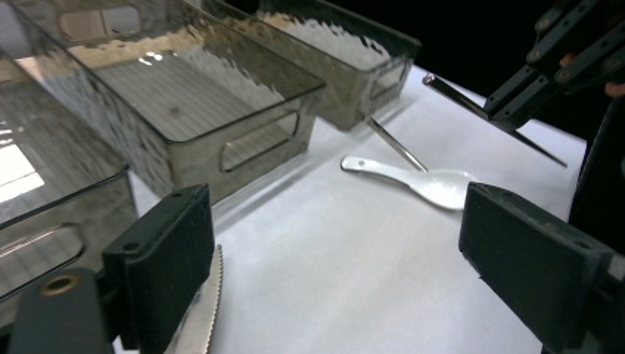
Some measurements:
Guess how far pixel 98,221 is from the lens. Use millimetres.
173 mm
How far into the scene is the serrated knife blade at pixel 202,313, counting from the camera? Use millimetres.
187 mm
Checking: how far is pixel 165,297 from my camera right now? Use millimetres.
69 mm
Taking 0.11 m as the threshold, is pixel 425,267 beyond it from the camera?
yes
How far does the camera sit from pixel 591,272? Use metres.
0.059 m
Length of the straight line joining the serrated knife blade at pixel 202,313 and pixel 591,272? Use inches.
7.3 in
